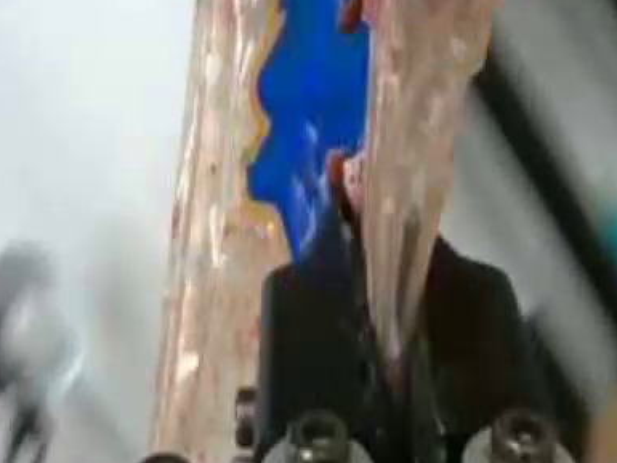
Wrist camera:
Give me the range from the camera to the surface at column 36, row 202.
a) 164 cm
b) 96 cm
=> b)
From where this photo was taken, how far away is the surface at column 411, row 217?
a) 12 cm
b) 7 cm
c) 22 cm
=> a)
From the camera's point of view, is the surface at column 87, row 310 more than 130 cm away?
a) No
b) Yes
=> a)
Let me check the distance from the surface at column 473, row 215 to the surface at column 60, row 338.
a) 46 cm
b) 27 cm
=> a)
Work out how far the surface at column 473, row 215 is from the camera's viewpoint.
a) 387 cm
b) 88 cm
c) 184 cm
d) 814 cm
=> b)
If I'm looking through this camera, how far away is the surface at column 138, row 285?
a) 95 cm
b) 67 cm
c) 47 cm
=> a)
how far away is the surface at column 60, row 338 from the camera in this shot
a) 364 cm
b) 221 cm
c) 135 cm
d) 82 cm
=> d)
Give me the range from the camera to the surface at column 71, row 335.
a) 175 cm
b) 83 cm
=> b)
